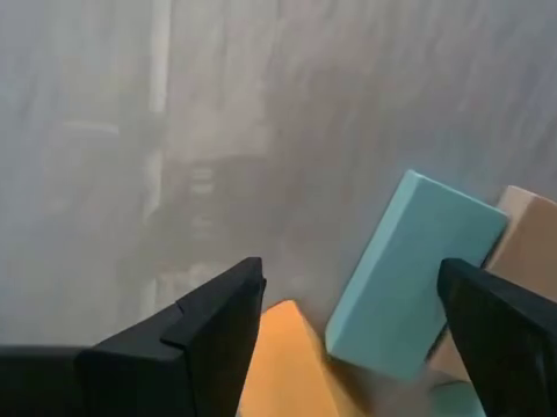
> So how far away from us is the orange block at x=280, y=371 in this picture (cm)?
It's 11.0 cm away.
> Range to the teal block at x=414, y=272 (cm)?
10.0 cm, roughly.
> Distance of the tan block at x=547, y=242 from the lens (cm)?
Depth: 9.5 cm.
